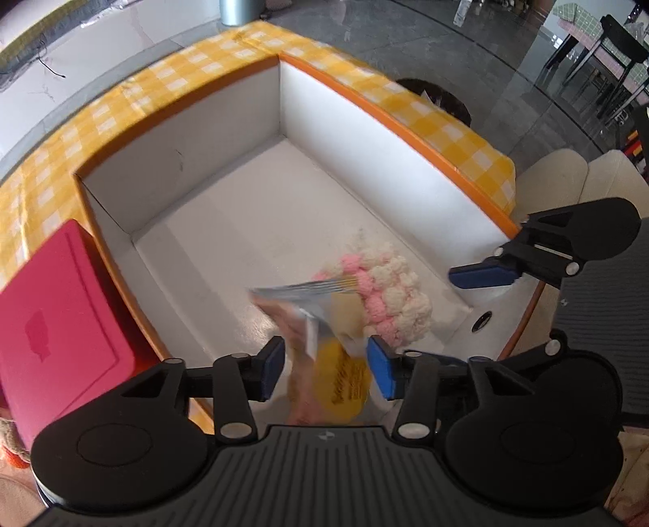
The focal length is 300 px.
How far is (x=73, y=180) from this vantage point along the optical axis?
142 mm

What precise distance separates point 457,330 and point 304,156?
9.11 inches

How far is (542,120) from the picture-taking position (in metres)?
1.17

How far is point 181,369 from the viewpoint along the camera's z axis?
85mm

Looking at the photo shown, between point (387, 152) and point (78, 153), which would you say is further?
point (78, 153)

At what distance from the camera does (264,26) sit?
42.8cm

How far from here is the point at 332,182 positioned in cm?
29.7

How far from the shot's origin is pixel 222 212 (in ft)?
0.90

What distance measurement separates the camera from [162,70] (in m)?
0.36

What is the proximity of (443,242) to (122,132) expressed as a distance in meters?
0.27

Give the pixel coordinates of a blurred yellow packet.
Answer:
(345, 381)

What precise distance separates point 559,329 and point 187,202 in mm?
305

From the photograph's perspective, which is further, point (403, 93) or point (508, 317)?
point (403, 93)

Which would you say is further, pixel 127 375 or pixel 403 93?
pixel 403 93

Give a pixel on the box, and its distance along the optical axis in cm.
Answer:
(227,134), 26.1 cm

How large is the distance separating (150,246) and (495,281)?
28.6 centimetres

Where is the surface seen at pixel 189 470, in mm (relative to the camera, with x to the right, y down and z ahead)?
(-26, 38, 44)

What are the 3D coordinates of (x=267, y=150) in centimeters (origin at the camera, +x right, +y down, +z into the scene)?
(-6.4, -13.1, 30.5)

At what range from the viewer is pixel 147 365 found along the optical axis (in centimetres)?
12.3
